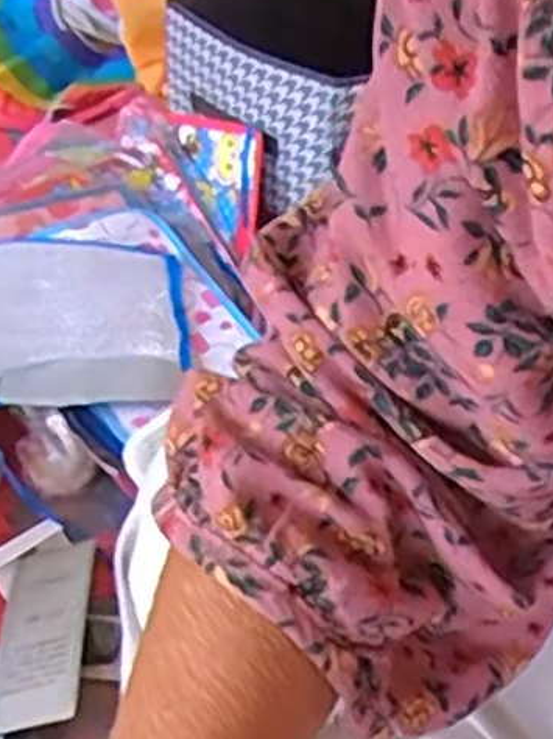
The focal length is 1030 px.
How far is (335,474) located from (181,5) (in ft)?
3.196

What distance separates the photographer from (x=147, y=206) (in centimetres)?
114.2

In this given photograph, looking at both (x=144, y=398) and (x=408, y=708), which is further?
(x=144, y=398)

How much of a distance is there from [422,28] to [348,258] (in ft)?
0.251

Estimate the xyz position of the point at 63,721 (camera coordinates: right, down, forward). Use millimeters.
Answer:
(-155, 255, 777)

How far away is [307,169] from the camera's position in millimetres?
1085

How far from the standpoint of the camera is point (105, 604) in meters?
0.867

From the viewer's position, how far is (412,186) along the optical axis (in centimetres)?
25.1

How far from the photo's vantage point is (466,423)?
307 mm

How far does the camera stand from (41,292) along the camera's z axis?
3.327 feet

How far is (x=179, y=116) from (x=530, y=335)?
1005 mm

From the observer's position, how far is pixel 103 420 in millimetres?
982

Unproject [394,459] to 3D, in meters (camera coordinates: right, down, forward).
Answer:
(0.035, 0.026, 0.307)

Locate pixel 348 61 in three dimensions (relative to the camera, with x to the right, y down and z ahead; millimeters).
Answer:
(84, -362, 1194)

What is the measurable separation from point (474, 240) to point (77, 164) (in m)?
1.009

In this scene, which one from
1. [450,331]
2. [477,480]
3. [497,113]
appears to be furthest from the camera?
[477,480]

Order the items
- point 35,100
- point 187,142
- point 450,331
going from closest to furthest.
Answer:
1. point 450,331
2. point 187,142
3. point 35,100

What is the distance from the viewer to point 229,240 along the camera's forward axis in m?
1.161

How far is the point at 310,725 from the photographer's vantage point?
301mm

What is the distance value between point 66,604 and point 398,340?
0.620 meters

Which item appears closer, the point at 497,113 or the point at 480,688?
the point at 497,113

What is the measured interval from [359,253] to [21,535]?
71.0 centimetres

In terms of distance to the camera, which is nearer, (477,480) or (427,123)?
(427,123)
